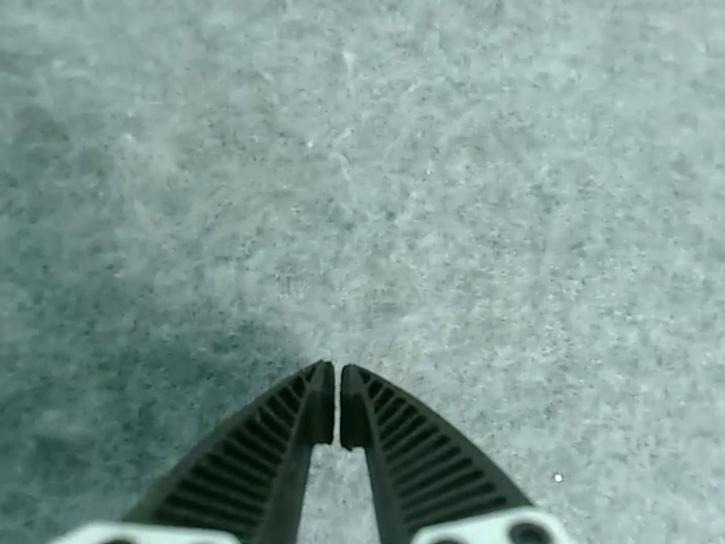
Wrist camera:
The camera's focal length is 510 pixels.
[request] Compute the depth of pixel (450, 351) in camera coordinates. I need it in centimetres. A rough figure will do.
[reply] 15 cm or so.
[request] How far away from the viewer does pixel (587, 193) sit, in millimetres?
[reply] Maybe 174 mm.
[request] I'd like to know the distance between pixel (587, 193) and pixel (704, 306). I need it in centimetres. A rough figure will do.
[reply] Roughly 5 cm.
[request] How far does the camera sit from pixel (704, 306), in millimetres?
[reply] I'd estimate 170 mm.
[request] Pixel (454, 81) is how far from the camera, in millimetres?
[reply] 178 mm.
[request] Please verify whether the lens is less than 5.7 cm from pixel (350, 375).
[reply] no
